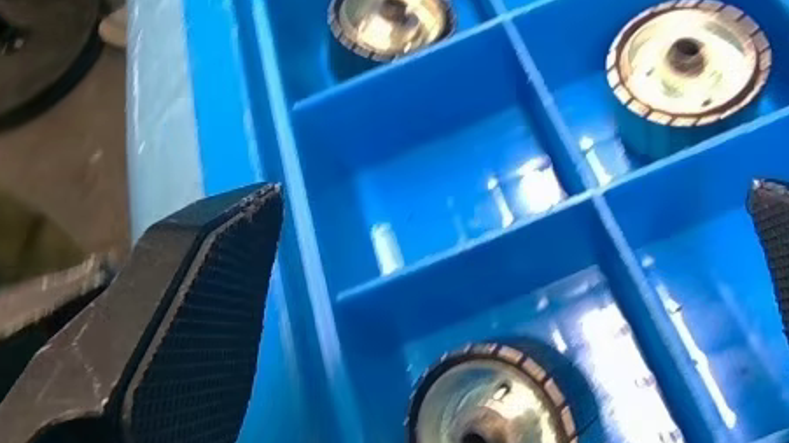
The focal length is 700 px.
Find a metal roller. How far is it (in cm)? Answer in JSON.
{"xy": [688, 65], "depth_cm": 15.7}
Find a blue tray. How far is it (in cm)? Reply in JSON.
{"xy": [471, 196], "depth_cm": 17.9}
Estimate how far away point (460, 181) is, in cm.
18.2
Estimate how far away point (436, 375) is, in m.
0.134
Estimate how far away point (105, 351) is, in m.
0.063
